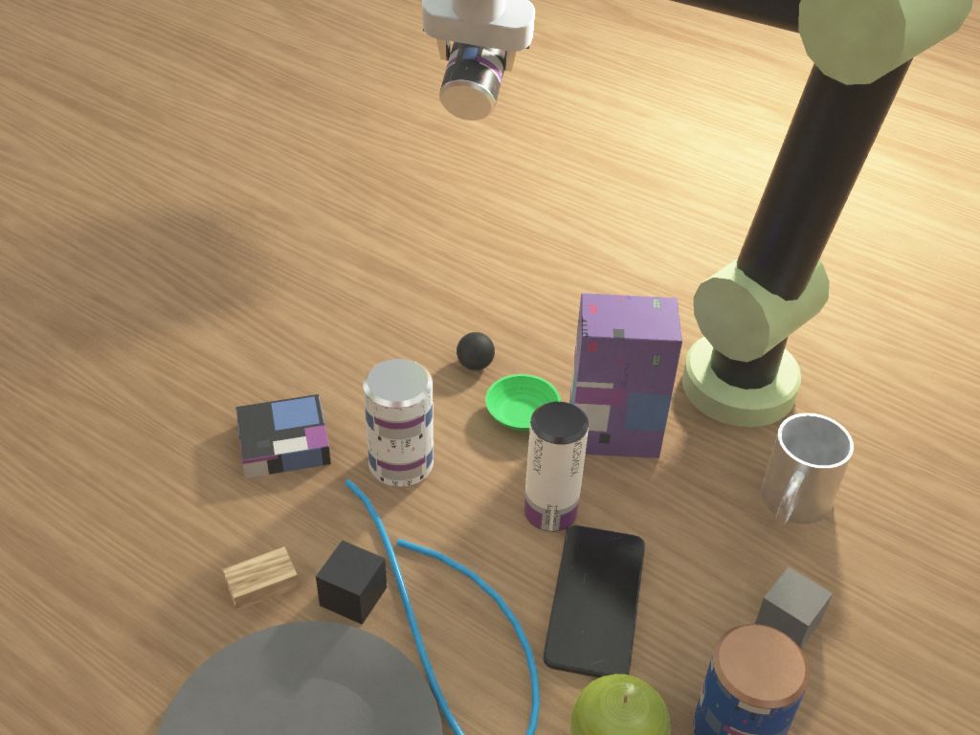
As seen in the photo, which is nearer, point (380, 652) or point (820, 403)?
point (380, 652)

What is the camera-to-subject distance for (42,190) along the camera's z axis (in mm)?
1473

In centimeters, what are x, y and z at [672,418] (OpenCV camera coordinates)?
(19.6, 5.5, 120.2)

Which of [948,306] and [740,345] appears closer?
[740,345]

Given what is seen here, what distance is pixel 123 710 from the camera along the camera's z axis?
3.078 feet

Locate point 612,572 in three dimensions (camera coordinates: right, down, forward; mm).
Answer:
(114, 192, 1044)

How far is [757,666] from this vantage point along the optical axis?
33.84 inches

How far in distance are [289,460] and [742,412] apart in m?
0.473

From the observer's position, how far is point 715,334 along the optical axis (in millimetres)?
1147

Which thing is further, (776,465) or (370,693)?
(776,465)

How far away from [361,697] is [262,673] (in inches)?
3.46

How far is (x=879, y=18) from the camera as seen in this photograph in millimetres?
848

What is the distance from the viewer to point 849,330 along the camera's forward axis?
131.4 centimetres

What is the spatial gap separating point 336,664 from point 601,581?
9.99 inches

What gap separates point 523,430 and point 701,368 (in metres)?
0.210

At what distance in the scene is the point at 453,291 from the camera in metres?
1.346

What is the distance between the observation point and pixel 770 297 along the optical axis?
3.574 feet
